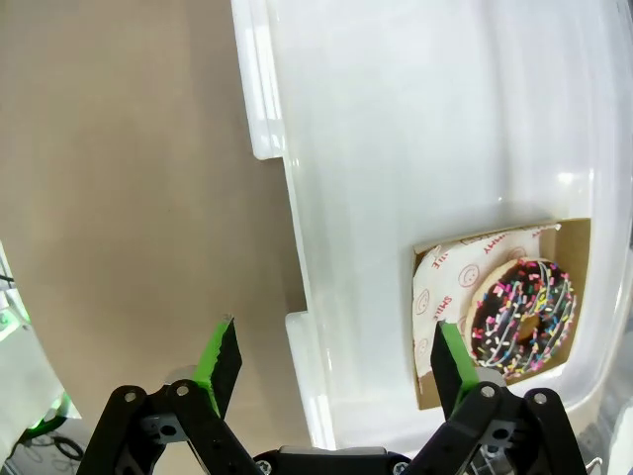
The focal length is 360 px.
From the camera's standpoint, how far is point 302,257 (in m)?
0.223

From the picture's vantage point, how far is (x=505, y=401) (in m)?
0.090

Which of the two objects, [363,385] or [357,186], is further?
[363,385]

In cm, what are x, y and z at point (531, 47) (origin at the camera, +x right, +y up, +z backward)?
(15.3, 14.1, -19.7)

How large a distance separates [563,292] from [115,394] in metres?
0.270

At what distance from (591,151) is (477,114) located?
114 millimetres

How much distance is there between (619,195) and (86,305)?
454mm

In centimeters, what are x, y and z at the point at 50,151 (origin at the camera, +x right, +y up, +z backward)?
(-19.5, 6.9, -20.6)

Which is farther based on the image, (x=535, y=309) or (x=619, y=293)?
(x=619, y=293)

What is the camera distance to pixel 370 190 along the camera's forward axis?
0.225 meters

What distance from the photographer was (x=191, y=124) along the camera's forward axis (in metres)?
0.210

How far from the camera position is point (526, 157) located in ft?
0.730

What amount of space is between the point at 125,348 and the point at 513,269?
11.89 inches

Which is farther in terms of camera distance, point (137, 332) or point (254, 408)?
point (254, 408)

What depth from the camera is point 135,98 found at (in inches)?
7.92

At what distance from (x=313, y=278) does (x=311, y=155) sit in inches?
3.15

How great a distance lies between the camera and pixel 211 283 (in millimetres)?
244

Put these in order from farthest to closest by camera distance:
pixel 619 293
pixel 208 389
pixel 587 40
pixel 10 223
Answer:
pixel 619 293 > pixel 10 223 > pixel 587 40 > pixel 208 389

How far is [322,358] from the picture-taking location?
10.30 inches

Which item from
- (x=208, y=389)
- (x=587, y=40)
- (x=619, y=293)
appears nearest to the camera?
(x=208, y=389)

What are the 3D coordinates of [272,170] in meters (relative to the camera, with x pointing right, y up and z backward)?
(-0.028, 0.047, -0.223)

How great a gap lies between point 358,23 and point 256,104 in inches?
3.27

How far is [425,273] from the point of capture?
221 mm
